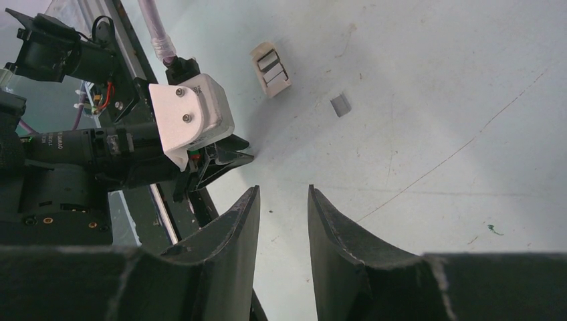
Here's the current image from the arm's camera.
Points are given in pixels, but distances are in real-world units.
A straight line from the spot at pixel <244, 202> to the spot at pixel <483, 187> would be 227 millimeters long.
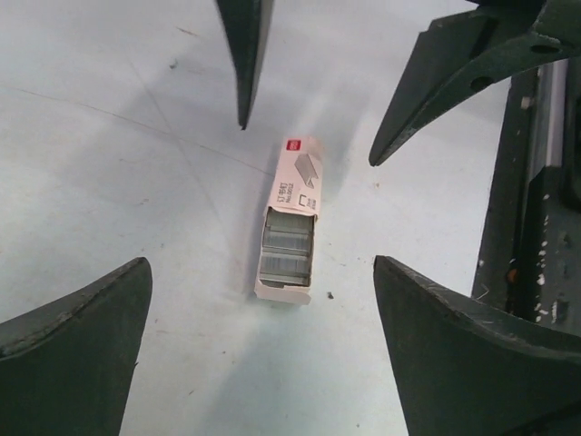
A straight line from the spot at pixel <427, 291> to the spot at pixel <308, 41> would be 291 millimeters long.
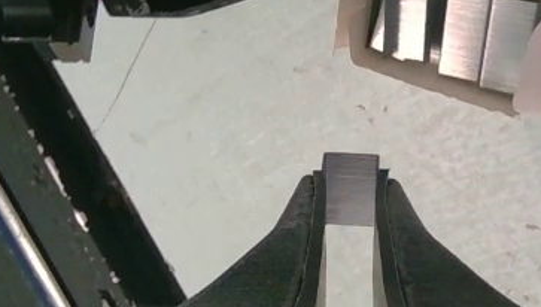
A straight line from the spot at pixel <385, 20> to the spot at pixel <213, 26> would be 75 millimeters long.
